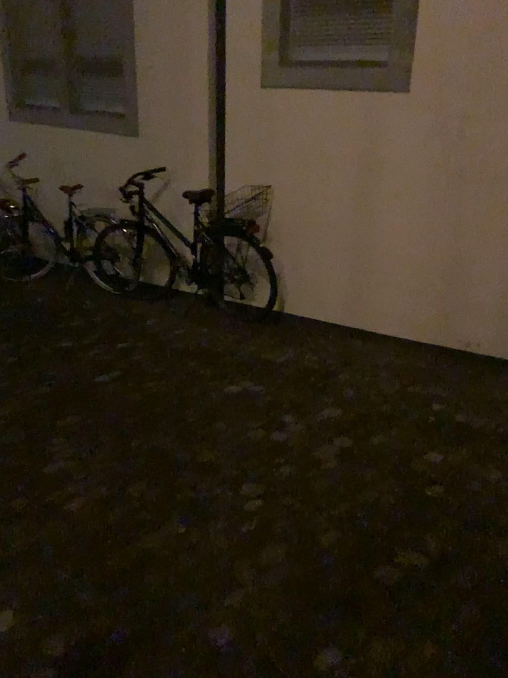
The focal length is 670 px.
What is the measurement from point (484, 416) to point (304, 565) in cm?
143

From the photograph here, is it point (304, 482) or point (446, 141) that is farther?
point (446, 141)

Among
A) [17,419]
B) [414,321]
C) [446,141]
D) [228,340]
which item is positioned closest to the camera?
[17,419]

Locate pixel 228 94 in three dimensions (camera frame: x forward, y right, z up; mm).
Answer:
(4603, -174, 1673)

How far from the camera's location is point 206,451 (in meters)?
2.95

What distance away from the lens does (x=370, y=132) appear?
390cm

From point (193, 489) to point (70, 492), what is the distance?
483 mm

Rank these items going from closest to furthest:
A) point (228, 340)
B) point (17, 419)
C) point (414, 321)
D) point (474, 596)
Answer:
point (474, 596)
point (17, 419)
point (414, 321)
point (228, 340)

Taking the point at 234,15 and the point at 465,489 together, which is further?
the point at 234,15

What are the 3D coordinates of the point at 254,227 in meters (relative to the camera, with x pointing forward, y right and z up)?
(4.69, 0.00, 0.78)

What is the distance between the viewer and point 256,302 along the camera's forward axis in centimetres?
463

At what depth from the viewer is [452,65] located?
3.46 metres

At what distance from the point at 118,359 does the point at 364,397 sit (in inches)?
61.6

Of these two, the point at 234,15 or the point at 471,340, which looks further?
the point at 234,15

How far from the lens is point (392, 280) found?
4.06 m

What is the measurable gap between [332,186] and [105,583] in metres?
2.87

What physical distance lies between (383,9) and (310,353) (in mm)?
2000

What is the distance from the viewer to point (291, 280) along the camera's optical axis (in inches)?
182

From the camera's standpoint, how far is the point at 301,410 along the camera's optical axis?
10.9 feet

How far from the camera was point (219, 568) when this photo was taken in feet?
7.06

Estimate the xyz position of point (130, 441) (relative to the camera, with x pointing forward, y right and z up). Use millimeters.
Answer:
(3040, -562, -469)

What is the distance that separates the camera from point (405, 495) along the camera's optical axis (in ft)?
8.35

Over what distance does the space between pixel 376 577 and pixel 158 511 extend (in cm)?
85
